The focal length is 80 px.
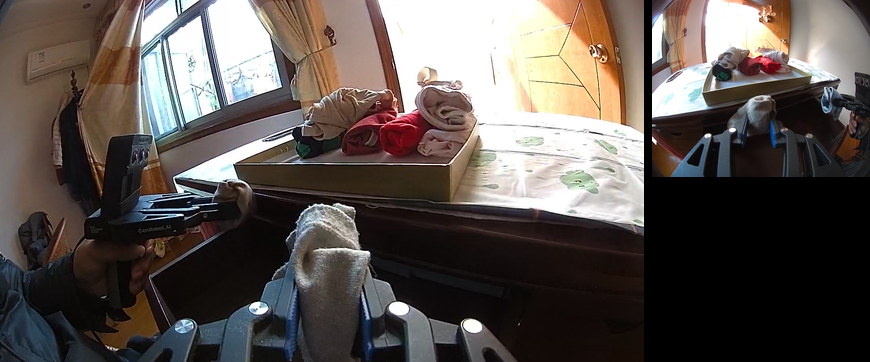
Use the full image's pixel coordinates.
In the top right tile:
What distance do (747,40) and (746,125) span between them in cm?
142.6

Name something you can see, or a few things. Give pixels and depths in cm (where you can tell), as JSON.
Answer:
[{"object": "shallow gold box tray", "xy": [755, 87], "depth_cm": 15.0}, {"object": "dark open drawer", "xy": [801, 111]}]

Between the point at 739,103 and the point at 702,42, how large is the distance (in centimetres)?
114.8

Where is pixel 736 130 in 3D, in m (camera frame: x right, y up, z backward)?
(-0.022, -0.037, -0.076)

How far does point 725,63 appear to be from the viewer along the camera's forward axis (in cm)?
20.0

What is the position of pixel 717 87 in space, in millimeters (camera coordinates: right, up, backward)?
(-102, 15, -189)

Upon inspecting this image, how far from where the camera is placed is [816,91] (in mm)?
235

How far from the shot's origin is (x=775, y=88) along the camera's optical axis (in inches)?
6.79

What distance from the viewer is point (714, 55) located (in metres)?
1.082

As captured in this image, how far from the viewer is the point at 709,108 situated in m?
0.126

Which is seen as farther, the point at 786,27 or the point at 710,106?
the point at 786,27

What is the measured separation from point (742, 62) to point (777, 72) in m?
0.129

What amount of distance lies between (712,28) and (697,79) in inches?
46.51

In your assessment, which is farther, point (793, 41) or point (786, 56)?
point (793, 41)

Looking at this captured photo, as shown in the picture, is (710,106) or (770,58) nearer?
(710,106)

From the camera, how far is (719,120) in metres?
0.140

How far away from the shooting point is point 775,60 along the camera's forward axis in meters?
0.282

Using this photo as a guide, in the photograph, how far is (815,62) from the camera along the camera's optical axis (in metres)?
0.744
